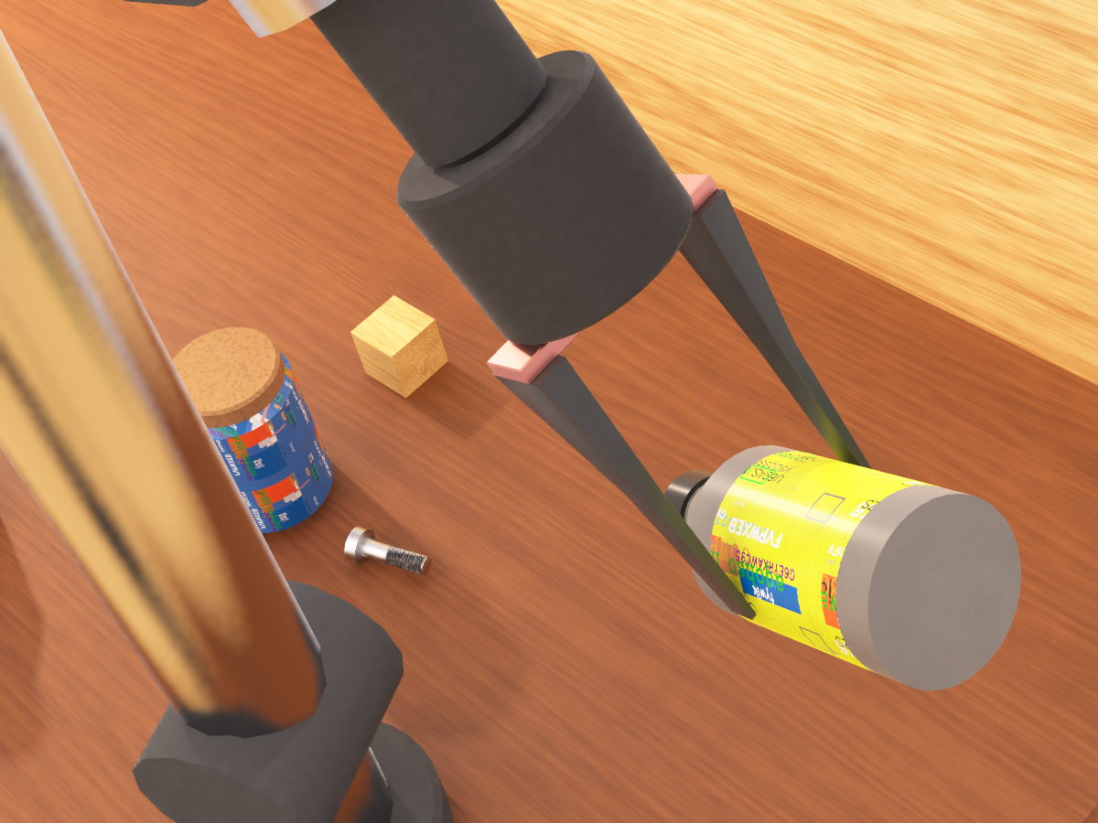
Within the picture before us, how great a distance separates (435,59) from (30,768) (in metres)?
0.690

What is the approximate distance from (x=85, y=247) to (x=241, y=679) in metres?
0.240

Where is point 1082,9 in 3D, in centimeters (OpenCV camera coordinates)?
(35.0, -26.4, 114.2)

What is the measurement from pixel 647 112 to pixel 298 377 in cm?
53.1

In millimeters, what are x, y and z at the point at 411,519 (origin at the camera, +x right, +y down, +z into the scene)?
(-87, 69, 1102)

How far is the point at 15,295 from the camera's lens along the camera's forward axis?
1.957ft

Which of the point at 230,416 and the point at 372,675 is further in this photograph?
the point at 230,416

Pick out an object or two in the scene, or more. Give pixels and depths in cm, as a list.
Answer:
- jar (258, 423): 104.0 cm
- bottle (858, 561): 51.9 cm

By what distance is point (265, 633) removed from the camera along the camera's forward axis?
0.769 meters

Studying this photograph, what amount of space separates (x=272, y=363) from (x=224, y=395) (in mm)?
35

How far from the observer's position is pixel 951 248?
1.402m

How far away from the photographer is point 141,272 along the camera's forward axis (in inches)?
51.37

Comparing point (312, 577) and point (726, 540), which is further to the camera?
point (312, 577)

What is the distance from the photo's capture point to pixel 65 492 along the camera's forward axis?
67.0 centimetres

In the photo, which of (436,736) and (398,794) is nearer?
(398,794)

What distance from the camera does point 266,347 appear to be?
105.5cm

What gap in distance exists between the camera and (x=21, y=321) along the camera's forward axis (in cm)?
60.4

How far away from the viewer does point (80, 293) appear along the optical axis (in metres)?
0.614
